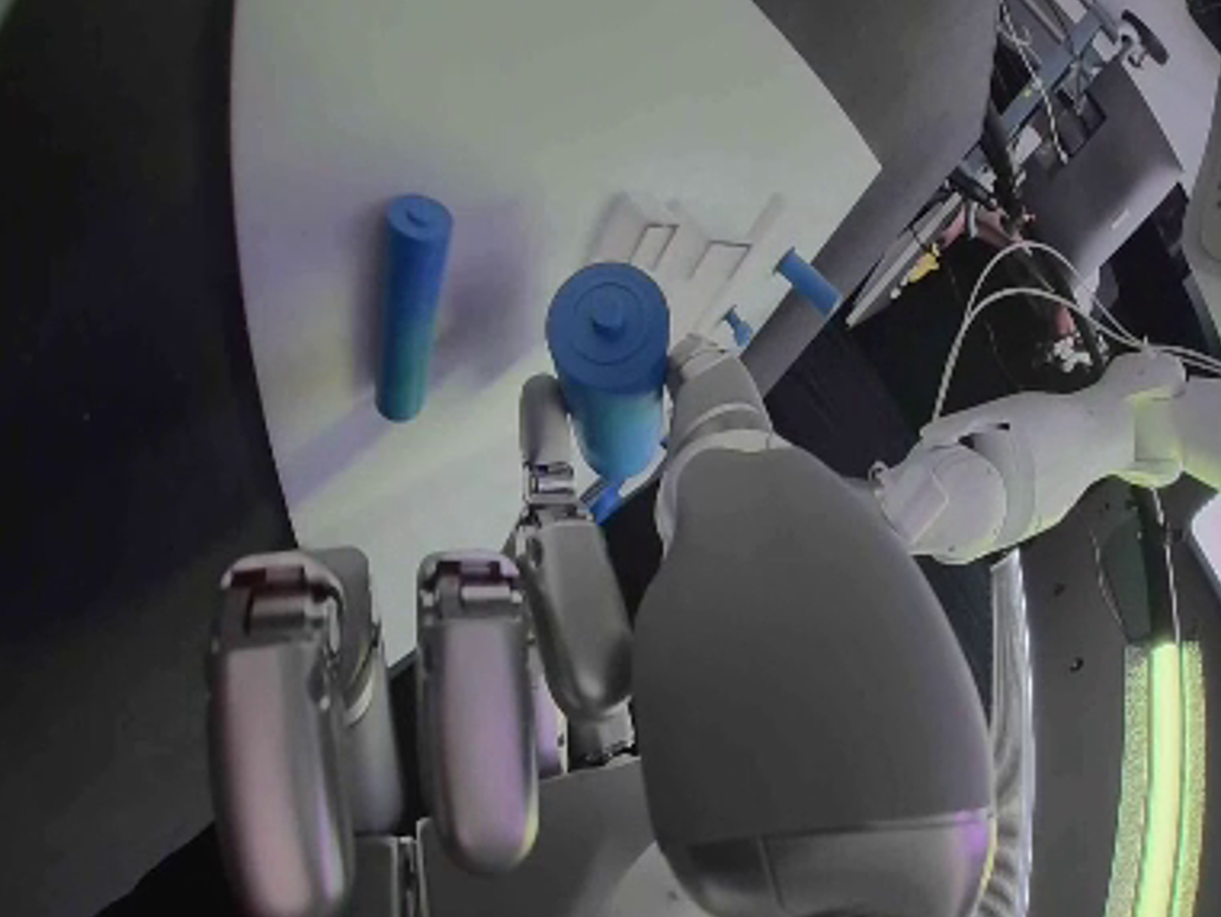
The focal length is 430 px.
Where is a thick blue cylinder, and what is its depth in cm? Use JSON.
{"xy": [415, 254], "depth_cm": 7.4}
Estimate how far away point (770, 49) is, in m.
0.108
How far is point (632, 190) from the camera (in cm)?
12.6
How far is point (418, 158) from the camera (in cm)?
7.2
